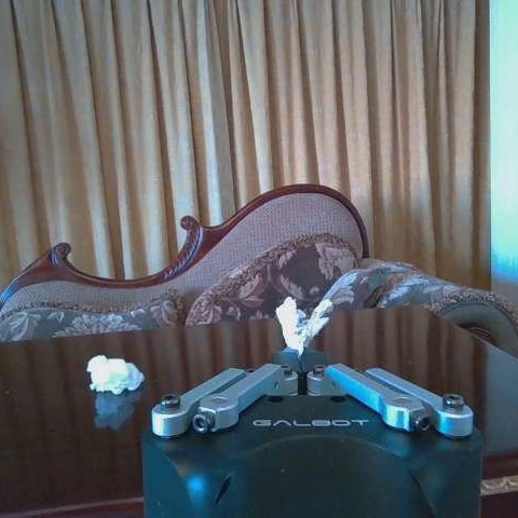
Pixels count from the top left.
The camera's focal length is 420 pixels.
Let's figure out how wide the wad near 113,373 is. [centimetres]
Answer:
3.9
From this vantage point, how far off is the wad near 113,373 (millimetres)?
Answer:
488
